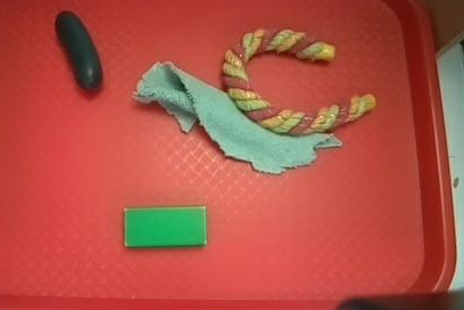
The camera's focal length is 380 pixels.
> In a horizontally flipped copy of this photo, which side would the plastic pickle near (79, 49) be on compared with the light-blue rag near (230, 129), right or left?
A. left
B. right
B. right
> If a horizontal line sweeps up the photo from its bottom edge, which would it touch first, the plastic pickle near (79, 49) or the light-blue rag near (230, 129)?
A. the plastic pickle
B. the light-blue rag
B. the light-blue rag
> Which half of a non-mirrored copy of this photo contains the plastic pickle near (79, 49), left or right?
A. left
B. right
A. left
